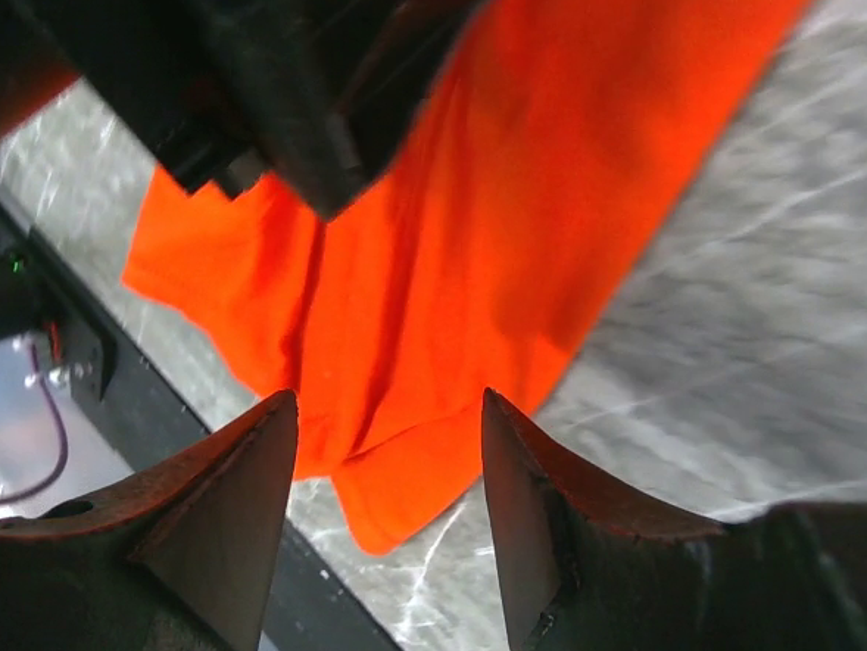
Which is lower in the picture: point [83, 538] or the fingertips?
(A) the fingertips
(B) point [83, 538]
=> (B)
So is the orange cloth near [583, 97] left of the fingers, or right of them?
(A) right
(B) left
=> (A)
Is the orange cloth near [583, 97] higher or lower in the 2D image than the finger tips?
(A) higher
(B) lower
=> (A)
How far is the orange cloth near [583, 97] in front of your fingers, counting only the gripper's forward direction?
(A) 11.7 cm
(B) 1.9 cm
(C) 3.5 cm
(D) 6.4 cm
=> (D)
